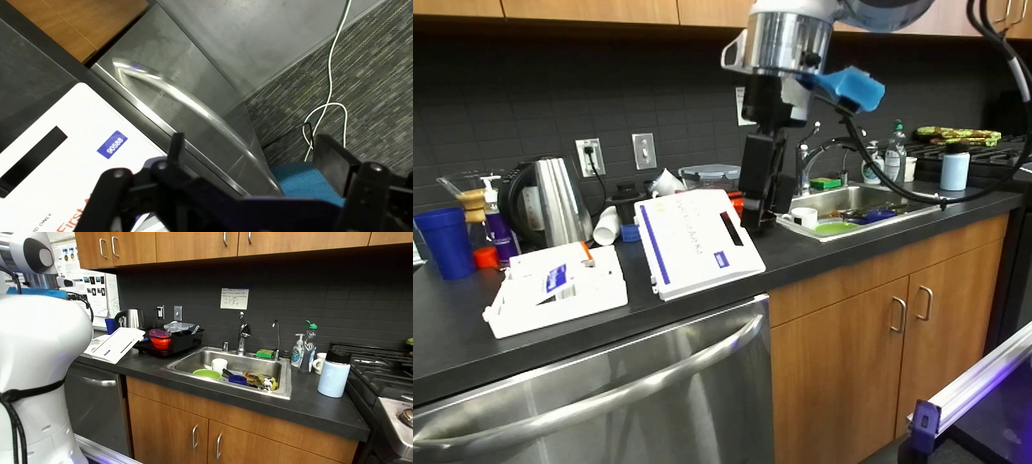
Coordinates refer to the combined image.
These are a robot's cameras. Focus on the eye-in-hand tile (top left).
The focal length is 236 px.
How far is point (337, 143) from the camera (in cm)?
14.0
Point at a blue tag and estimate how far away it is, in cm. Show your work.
Position in the image: (112, 144)
Edge pixels: (102, 155), (122, 133)
Apparent size = sqrt((122 - 102)**2 + (155 - 133)**2) = 30 px
Real size ~ 3.7 cm
Distance from the camera = focal length * real size / apparent size = 236 * 3.7 / 30 = 29.1 cm
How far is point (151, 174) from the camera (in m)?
0.109
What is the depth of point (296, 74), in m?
1.280
